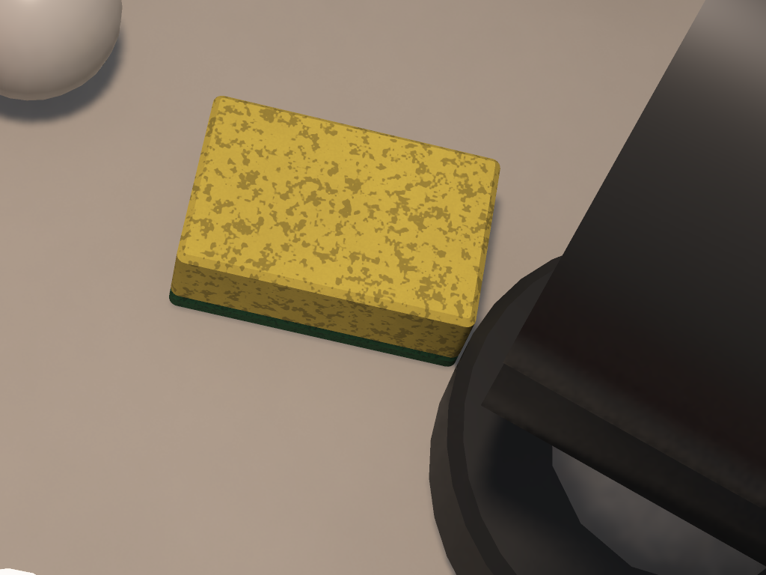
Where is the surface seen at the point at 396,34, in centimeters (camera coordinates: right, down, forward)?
(0.5, -8.5, 68.8)

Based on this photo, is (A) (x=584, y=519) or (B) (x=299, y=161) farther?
(B) (x=299, y=161)

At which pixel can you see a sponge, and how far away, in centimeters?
(336, 232), 61.4 centimeters

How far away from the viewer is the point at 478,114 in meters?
0.68

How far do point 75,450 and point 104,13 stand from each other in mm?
132

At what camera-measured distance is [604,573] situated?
57.8 cm

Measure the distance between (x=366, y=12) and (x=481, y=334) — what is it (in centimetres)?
13.9

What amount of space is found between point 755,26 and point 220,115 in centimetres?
34.1

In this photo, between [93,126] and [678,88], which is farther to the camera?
[93,126]

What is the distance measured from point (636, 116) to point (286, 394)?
0.525 ft

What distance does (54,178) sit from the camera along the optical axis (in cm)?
64.2

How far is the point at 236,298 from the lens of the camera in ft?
2.03

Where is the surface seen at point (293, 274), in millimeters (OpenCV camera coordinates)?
(-26, -4, 605)

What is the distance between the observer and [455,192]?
627 mm

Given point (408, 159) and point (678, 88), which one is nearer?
point (678, 88)

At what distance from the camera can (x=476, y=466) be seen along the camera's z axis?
586 mm

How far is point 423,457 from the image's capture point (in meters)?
0.62

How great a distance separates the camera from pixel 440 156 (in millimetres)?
631
